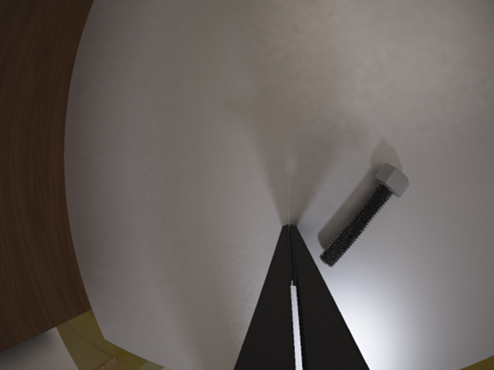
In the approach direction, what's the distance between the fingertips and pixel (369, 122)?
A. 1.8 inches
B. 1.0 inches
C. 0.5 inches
B
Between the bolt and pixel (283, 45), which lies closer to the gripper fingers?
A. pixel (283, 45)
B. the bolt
B
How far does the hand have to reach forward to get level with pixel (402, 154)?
0.5 inches
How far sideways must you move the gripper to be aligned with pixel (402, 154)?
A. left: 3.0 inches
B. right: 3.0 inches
B
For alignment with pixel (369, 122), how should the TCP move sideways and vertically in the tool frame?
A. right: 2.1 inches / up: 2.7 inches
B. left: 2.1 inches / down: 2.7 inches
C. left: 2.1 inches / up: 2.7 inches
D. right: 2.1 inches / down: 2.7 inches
A
